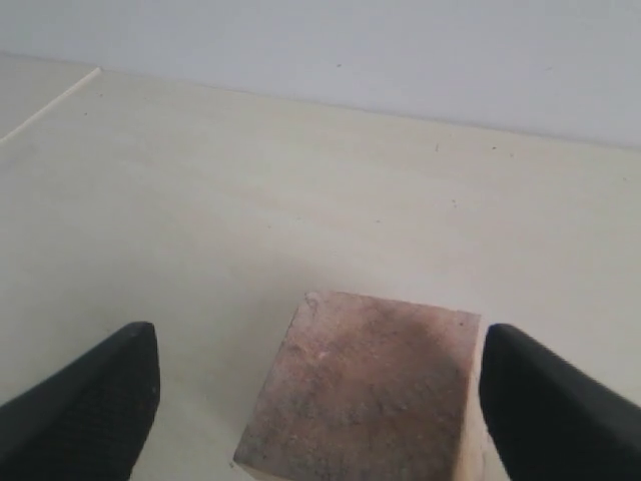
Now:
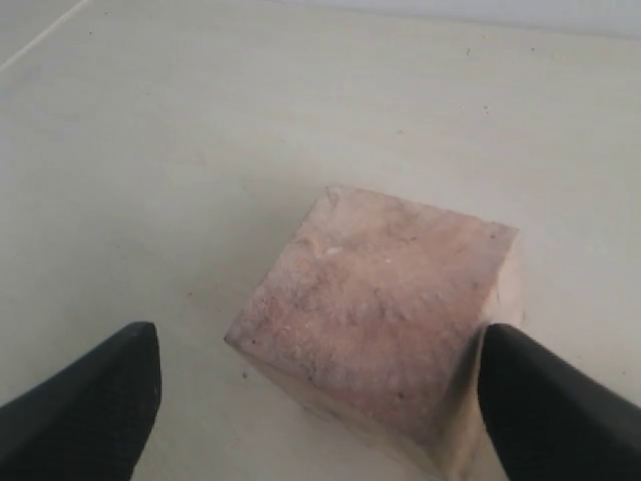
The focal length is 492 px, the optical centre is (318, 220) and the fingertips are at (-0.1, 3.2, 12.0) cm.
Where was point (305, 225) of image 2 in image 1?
[292, 333]
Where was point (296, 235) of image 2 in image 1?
[286, 343]
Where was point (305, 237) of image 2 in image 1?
[295, 344]
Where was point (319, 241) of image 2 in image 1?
[309, 346]
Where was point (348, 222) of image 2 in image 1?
[331, 325]
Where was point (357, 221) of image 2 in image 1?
[339, 323]
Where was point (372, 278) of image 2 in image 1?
[364, 375]
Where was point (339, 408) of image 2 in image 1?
out of view
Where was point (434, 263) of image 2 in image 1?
[417, 353]
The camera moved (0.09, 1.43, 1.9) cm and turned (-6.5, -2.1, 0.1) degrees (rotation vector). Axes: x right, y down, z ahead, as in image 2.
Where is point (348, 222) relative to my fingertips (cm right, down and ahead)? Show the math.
In image 1: (331, 325)
Lens distortion: small
With the camera's turn undone = (331, 325) rotated by (6.5, 2.1, -0.1) degrees = (349, 268)
Parallax in y = 268 - 222 = 46 px
Pixels from centre = 268 - 220 = 48 px
Depth = (focal length * move down - pixels from centre * move ahead) / parallax = (492 * 1.43 - 48 * 1.9) / 46 = (703.56 - 91.2) / 46 = 612.36 / 46 = 13.3 cm
Right of the camera = (x - centre x) * depth / focal length = (348 - 318) * 13.3 / 492 = 0.8 cm
Down from the camera = (y - centre y) * depth / focal length = (222 - 220) * 13.3 / 492 = 0.1 cm
Offset = (right, down, depth) - fingertips = (0.8, 0.1, 13.3) - (-0.1, 3.2, 12.0) = (0.9, -3.1, 1.3) cm
Would the fingertips close on that exact spot? no
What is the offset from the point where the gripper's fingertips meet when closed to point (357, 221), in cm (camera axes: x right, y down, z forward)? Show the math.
In image 1: (339, 323)
Lens distortion: small
With the camera's turn undone = (339, 323) rotated by (6.5, 2.1, -0.1) degrees = (357, 266)
Parallax in y = 266 - 221 = 45 px
Pixels from centre = 266 - 220 = 46 px
Depth = (focal length * move down - pixels from centre * move ahead) / parallax = (492 * 1.43 - 46 * 1.9) / 45 = (703.56 - 87.4) / 45 = 616.16 / 45 = 13.7 cm
Right of the camera = (x - centre x) * depth / focal length = (357 - 318) * 13.7 / 492 = 1.1 cm
Down from the camera = (y - centre y) * depth / focal length = (221 - 220) * 13.7 / 492 = 0.0 cm
Offset = (right, down, depth) - fingertips = (1.1, 0.0, 13.7) - (-0.1, 3.2, 12.0) = (1.2, -3.2, 1.7) cm
Would the fingertips close on that exact spot? no
